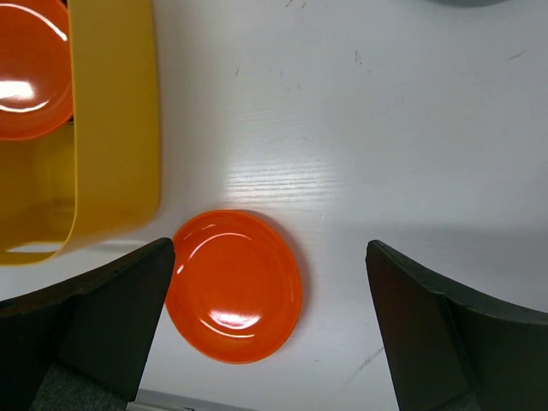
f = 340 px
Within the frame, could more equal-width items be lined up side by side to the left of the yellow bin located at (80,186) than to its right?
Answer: no
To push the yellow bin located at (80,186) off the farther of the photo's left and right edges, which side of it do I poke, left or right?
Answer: left
